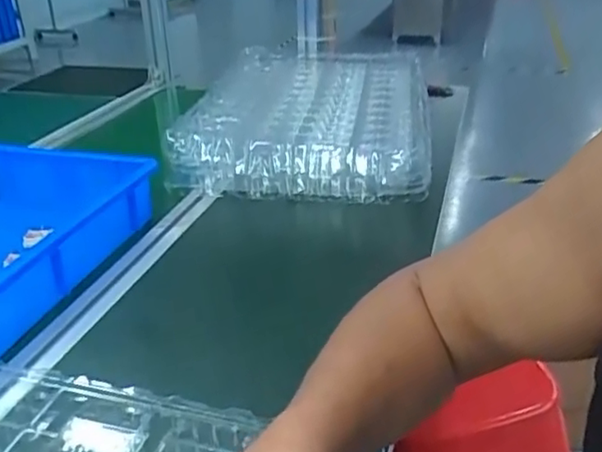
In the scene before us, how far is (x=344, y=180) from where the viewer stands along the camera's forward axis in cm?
79.8

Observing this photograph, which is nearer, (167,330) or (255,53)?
(167,330)

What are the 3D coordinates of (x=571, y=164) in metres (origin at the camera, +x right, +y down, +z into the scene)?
(0.136, -0.031, 0.312)

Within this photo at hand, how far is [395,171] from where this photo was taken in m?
0.80

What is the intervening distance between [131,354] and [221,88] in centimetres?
50.4

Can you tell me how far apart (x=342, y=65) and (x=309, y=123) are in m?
0.30

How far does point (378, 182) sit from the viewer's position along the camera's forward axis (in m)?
0.80

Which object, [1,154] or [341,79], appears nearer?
[1,154]

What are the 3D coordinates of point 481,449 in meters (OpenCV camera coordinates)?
(0.246, 0.304, 0.848)

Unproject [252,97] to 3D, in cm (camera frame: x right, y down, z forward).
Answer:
(-7.9, -21.0, 101.8)

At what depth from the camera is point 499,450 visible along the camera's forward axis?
2.798 ft

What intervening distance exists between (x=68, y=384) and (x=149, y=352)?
212 millimetres

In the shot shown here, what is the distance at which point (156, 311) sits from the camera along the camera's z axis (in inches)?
27.70

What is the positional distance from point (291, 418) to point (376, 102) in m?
0.83

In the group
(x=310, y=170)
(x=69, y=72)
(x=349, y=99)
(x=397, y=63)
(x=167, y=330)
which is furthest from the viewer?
(x=69, y=72)

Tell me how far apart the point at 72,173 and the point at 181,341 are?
300mm

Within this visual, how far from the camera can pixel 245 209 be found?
84.0cm

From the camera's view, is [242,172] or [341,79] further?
[341,79]

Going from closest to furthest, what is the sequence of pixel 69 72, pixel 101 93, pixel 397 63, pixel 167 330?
pixel 167 330
pixel 397 63
pixel 101 93
pixel 69 72

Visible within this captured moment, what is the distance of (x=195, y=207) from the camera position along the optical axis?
2.695 feet

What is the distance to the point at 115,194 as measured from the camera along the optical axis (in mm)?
722

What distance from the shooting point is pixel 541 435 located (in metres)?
0.85

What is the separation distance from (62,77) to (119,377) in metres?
1.01
